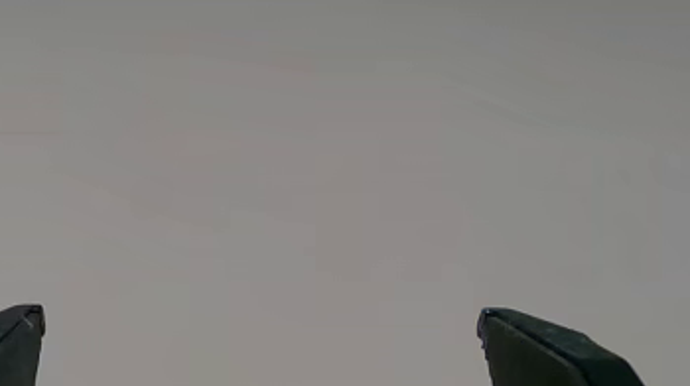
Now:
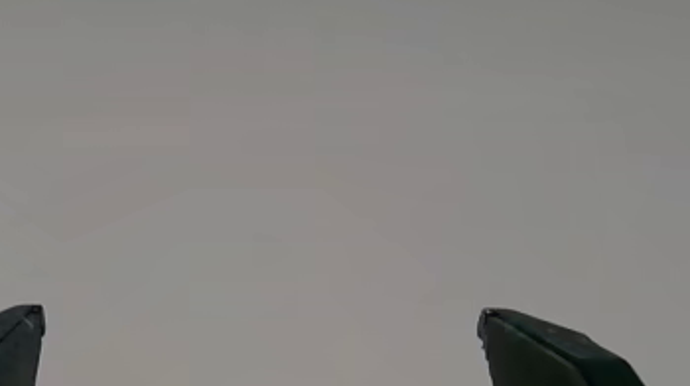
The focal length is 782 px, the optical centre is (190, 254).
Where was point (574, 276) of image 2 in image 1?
[639, 328]
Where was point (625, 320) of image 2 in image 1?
[689, 379]
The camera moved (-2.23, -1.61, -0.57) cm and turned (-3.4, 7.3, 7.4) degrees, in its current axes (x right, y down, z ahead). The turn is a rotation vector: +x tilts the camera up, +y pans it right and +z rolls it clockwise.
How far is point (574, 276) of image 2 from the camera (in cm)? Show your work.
In image 1: (639, 328)
Lens distortion: small
Corrected for the turn = (639, 328) rotated by (3.4, -7.3, -7.4) degrees = (517, 230)
Parallax in x = 517 − 574 = -57 px
Pixels from centre = 517 − 190 = 327 px
Depth = (focal length × move right − pixels from centre × move ahead) ÷ parallax = (782 × (-2.23) − 327 × (-0.57)) ÷ (-57) = (-1743.86 − (-186.39)) ÷ (-57) = -1557.47 ÷ (-57) = 27.3 cm
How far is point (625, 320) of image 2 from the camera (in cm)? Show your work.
In image 1: (689, 379)
Lens distortion: small
Corrected for the turn = (689, 379) rotated by (3.4, -7.3, -7.4) degrees = (565, 271)
Parallax in x = 565 − 625 = -60 px
Pixels from centre = 565 − 190 = 375 px
Depth = (focal length × move right − pixels from centre × move ahead) ÷ parallax = (782 × (-2.23) − 375 × (-0.57)) ÷ (-60) = (-1743.86 − (-213.75)) ÷ (-60) = -1530.11 ÷ (-60) = 25.5 cm
